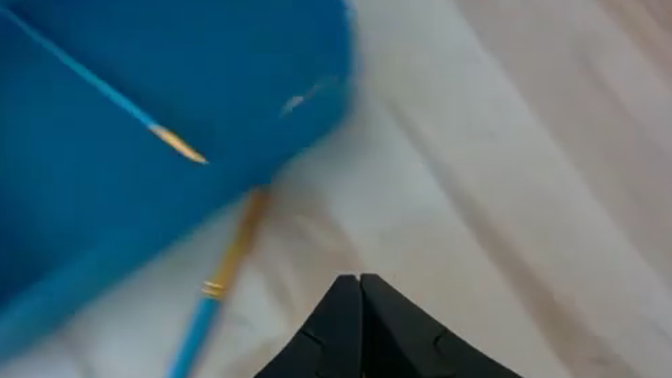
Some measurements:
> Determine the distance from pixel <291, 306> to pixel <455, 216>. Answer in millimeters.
79 mm or so.
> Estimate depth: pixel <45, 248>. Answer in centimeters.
Close to 21.2 cm.
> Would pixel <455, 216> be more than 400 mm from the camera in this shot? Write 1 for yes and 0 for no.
0
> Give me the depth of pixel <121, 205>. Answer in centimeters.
Roughly 20.6 cm from the viewpoint.
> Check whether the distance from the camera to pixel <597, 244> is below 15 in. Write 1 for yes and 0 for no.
1
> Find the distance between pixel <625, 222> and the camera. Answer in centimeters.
That's 17.1 cm.
